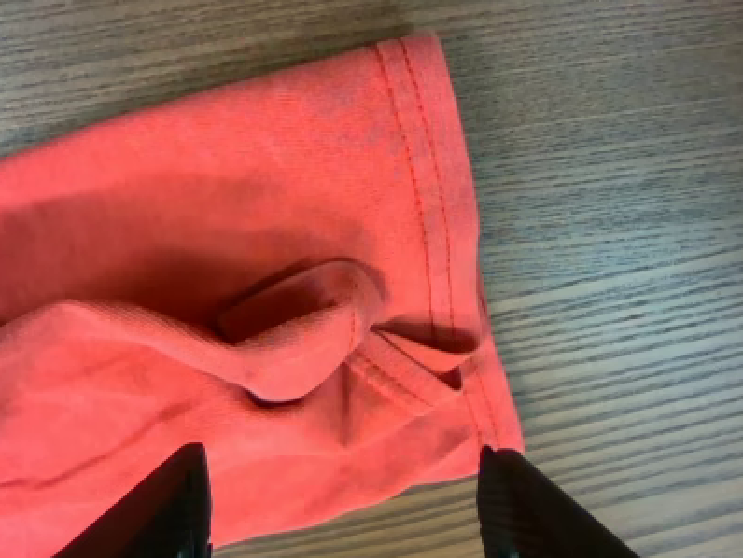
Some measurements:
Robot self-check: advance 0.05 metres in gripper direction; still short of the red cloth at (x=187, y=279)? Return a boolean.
True
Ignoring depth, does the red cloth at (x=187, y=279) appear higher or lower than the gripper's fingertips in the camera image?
Higher
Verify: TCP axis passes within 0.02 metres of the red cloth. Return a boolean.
False
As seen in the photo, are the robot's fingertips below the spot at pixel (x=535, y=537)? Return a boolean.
False
